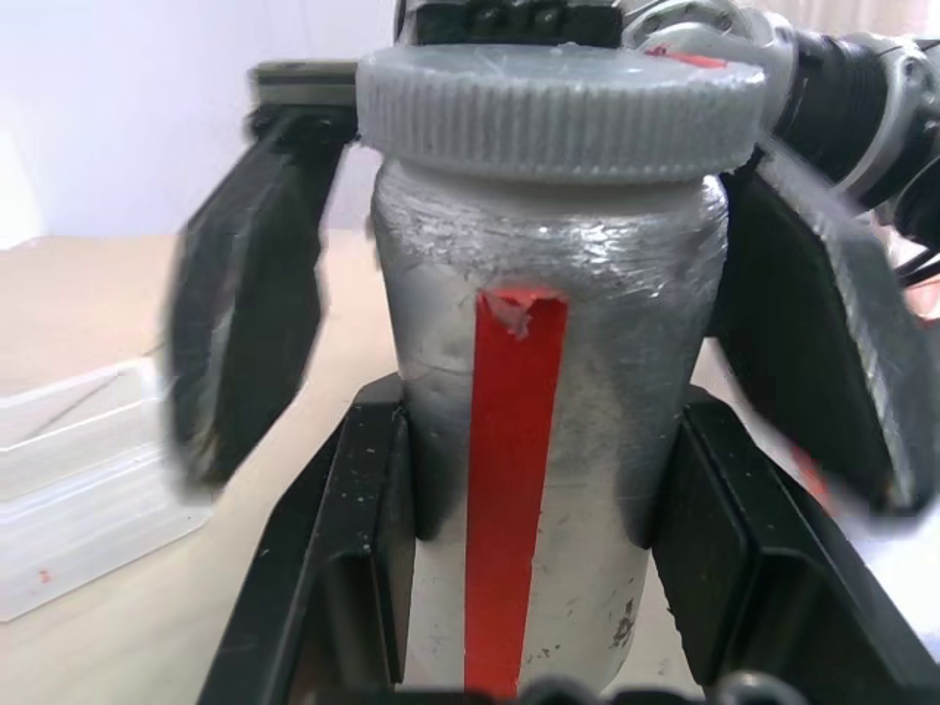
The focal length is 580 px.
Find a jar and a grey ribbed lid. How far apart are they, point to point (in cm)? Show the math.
Jar: pixel (545, 442), depth ≈ 6.6 cm
Grey ribbed lid: pixel (567, 112), depth ≈ 5.3 cm
Difference in the image plane ≈ 3.2 cm
Depth difference = 6.6 − 5.3 = 1.3 cm
Straight-line distance = √(difference in the image plane² + depth difference²) = √(3.2² + 1.3²) = 3.5 cm
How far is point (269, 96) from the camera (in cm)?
8.4
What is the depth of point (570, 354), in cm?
6.1
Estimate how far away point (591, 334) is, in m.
0.060
